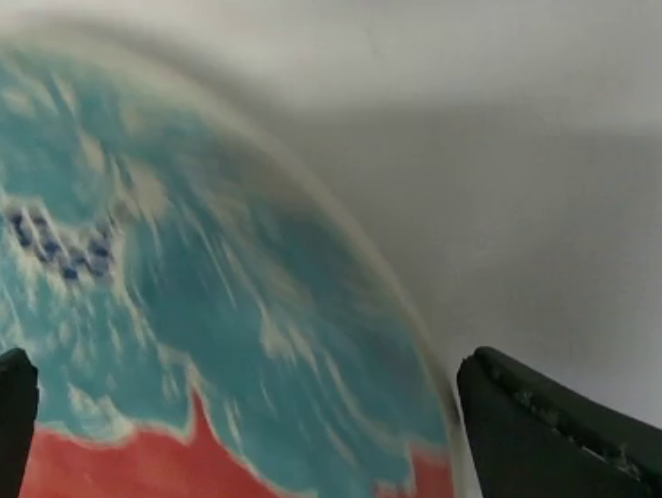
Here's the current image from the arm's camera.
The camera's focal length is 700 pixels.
(1) What's the straight distance from the point at (43, 218) over to the point at (582, 306)? Give it in centimeters. Number only.
Solution: 13.3
(2) Which has more distance from the camera: the point at (43, 218) or the point at (486, 70)?
Solution: point at (43, 218)
(3) How far away does the point at (56, 175) sit from the point where this was shot? Give it in centimeters. Number only.
Solution: 16.9
(4) How far is the point at (582, 306) from me, looking through this camera? Give it in centimeters. Number only.
Solution: 15.2
(5) Which sits closer to the camera, the point at (216, 415) or the point at (277, 111), in this frame?
Solution: point at (277, 111)
(6) How distant is the point at (277, 111) from the point at (56, 175)? Give it in centimeters. Number only.
Solution: 5.9
(7) Estimate the camera's range to the point at (82, 234). Give it in centimeters. Number only.
Solution: 17.9
